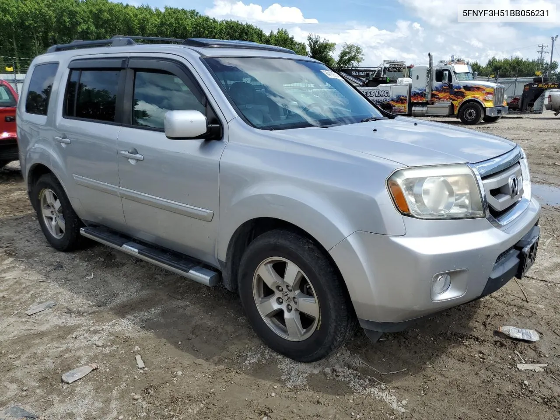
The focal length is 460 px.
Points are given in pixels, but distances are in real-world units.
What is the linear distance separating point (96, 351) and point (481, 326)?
2581 millimetres

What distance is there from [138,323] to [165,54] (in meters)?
1.95

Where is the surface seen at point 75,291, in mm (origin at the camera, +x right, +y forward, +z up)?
(-1727, 3926, -687)

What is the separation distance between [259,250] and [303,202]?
467mm

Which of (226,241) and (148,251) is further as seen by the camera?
(148,251)

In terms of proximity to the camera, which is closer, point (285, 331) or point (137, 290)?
point (285, 331)

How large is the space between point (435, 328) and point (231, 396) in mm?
1476

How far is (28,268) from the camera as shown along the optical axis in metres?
4.42

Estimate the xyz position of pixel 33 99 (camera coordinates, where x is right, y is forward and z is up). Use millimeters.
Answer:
(-2495, 4695, 1114)

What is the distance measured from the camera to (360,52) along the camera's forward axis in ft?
193

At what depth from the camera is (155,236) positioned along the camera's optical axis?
354 centimetres

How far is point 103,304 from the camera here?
3.67 m

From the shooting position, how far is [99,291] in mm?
3908

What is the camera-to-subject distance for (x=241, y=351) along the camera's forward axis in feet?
9.75

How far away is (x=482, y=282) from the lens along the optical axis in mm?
2428

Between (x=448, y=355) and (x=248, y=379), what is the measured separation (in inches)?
48.8

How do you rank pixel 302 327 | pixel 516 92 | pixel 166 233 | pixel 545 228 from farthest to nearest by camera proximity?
1. pixel 516 92
2. pixel 545 228
3. pixel 166 233
4. pixel 302 327

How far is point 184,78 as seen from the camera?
10.5 ft

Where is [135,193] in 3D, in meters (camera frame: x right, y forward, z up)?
(-1.08, 3.48, 0.12)

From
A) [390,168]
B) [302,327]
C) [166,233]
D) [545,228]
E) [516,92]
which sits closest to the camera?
[390,168]

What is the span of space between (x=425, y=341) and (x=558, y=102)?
2155 centimetres

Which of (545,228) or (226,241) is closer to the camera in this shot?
(226,241)

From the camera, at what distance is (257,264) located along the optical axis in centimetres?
281
